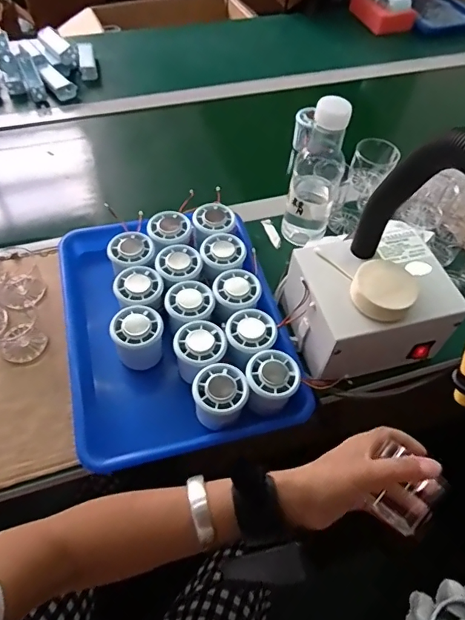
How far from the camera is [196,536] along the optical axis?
370mm

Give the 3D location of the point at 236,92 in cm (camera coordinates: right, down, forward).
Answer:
(0.8, -43.0, 90.9)

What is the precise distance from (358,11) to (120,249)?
952mm

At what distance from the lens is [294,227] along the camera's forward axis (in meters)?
0.678

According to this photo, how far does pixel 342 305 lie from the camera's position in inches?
19.05

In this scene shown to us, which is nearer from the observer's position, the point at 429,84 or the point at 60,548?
the point at 60,548

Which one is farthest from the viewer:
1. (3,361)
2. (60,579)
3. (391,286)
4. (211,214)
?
(211,214)

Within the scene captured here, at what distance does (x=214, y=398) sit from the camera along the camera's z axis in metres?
0.464

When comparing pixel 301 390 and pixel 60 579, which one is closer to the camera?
pixel 60 579

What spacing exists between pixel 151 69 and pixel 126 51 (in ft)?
0.233

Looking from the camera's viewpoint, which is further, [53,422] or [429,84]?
[429,84]

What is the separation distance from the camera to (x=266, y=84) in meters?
0.924

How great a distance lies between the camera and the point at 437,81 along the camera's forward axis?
1137 mm

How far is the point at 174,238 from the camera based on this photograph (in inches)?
23.17

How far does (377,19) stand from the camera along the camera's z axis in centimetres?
106.0

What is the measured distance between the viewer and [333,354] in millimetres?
478

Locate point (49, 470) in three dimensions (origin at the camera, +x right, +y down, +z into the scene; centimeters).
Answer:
(-18.6, 16.3, 46.7)

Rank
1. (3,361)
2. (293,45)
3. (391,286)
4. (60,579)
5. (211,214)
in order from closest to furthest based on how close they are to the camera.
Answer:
1. (60,579)
2. (391,286)
3. (3,361)
4. (211,214)
5. (293,45)

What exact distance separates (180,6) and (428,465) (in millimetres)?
1309

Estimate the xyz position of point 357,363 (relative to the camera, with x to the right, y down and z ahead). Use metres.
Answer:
(0.139, 0.060, 0.512)

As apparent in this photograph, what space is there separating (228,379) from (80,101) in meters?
0.673

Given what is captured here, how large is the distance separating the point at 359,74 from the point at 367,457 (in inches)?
34.47

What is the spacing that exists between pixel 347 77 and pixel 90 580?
3.170 ft
